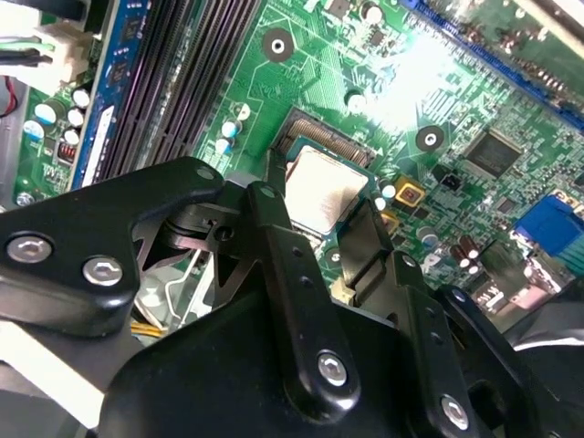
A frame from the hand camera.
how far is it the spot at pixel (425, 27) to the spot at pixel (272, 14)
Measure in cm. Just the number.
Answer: 5.7
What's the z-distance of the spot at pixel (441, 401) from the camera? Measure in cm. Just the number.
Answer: 6.9
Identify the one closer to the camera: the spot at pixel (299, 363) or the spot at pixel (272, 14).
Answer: spot at pixel (299, 363)
